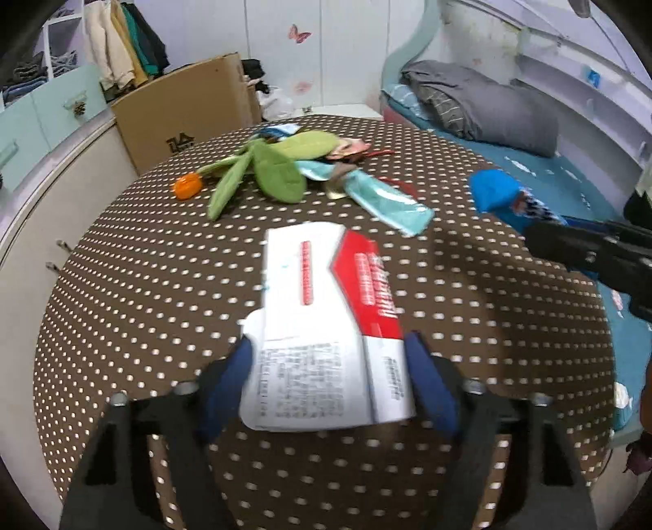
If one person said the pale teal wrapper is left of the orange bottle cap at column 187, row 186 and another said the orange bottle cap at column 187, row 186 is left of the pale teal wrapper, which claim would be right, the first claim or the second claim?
The second claim
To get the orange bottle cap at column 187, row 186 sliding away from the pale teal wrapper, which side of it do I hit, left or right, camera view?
Right
